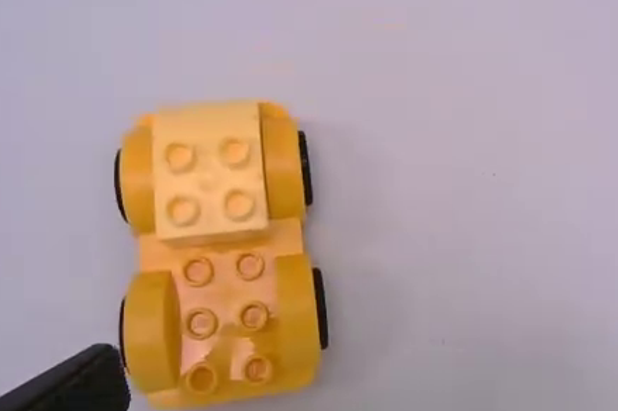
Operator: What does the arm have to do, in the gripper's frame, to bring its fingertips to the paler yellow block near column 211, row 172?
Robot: Shift 0.053 m left, 0.000 m up and 0.078 m forward.
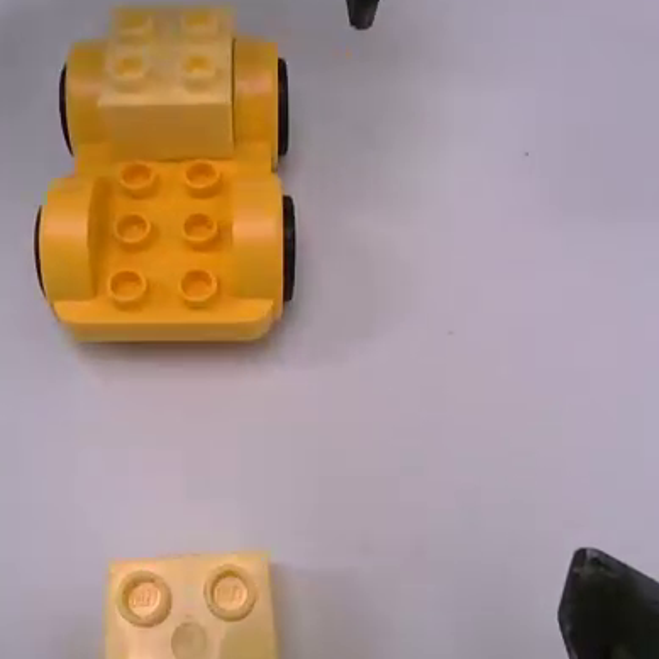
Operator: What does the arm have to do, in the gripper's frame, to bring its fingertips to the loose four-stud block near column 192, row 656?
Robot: Shift 0.009 m left, 0.030 m down and 0.013 m forward.
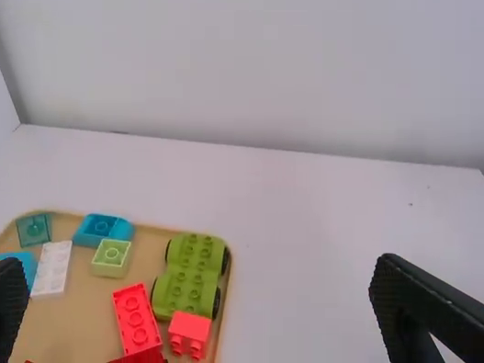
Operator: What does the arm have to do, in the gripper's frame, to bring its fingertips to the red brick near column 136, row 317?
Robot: Shift 0.056 m left, 0.206 m down and 0.149 m forward.
